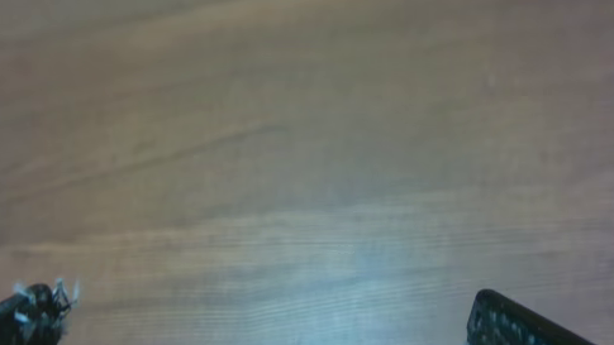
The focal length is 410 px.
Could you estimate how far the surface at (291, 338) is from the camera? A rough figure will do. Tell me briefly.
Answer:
0.37 m, roughly.
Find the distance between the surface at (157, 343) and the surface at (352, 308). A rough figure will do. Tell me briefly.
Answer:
Best guess: 0.19 m.
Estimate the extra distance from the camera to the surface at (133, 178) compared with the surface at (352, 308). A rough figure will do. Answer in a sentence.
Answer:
The surface at (133, 178) is 0.10 m farther back.
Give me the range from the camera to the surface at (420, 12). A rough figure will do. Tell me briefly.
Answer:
Looks like 0.55 m.
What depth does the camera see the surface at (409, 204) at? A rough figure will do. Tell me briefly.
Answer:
About 0.42 m.
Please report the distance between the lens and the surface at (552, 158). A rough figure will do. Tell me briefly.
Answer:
Roughly 0.43 m from the viewpoint.
